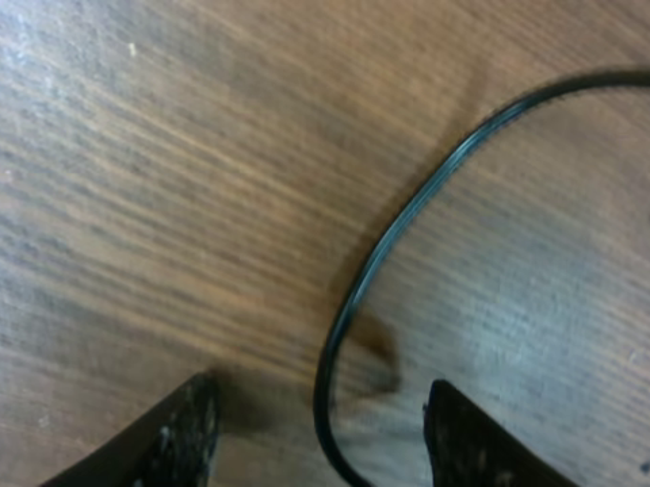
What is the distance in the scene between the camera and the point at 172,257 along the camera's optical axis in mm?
92

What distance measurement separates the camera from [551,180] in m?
0.104

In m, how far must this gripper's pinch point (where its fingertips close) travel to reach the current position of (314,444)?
0.020

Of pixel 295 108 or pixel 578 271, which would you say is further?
pixel 578 271

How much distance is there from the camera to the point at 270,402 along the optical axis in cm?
10.3

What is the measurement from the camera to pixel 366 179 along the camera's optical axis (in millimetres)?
96

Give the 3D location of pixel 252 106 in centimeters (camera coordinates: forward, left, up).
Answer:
(8.8, 1.5, 2.8)

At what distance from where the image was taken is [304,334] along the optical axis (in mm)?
101

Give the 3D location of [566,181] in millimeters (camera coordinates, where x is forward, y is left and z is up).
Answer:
(104, -58, 15)

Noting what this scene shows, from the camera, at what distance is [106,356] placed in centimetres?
9.4

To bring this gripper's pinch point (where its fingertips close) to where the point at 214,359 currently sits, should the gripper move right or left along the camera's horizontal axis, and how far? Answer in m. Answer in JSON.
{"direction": "left", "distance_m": 0.024}

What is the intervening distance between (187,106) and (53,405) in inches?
2.76

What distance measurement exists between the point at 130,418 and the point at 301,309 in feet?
0.149

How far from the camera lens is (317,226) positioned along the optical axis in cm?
9.6

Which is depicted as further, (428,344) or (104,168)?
(428,344)

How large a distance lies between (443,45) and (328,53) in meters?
0.025

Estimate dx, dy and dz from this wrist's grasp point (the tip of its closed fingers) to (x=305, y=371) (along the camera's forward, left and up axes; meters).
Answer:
(0.008, 0.004, 0.004)

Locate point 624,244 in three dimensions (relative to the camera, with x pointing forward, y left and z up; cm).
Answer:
(11.1, -7.7, 0.0)

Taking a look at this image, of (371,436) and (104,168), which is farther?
(371,436)

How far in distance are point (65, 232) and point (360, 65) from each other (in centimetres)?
6.8

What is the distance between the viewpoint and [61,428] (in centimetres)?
9.6

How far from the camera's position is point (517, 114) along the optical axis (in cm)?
9.8

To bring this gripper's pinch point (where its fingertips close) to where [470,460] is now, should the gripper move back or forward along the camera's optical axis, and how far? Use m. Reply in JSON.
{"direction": "back", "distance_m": 0.026}

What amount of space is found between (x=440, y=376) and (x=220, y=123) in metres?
0.079

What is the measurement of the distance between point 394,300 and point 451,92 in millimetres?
48
